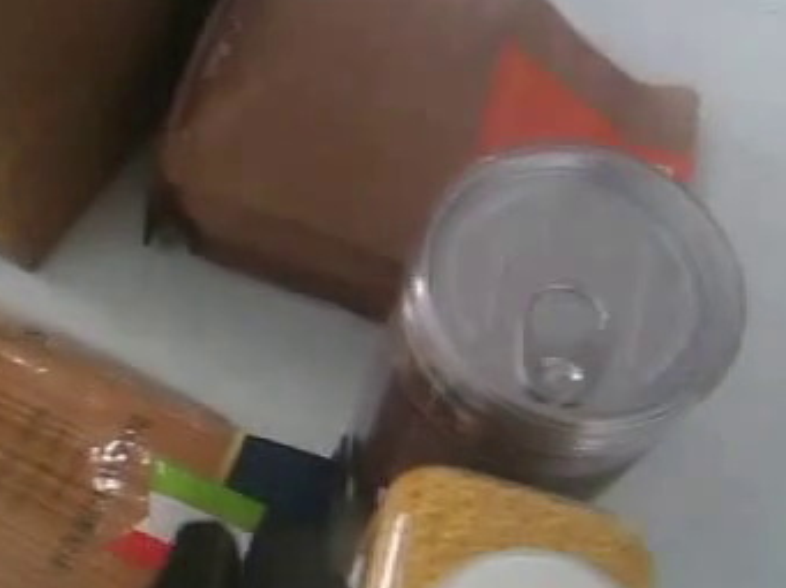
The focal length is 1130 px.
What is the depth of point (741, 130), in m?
0.428
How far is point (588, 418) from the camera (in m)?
0.239
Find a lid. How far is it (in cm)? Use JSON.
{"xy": [577, 287], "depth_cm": 25.5}
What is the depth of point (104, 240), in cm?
38.4
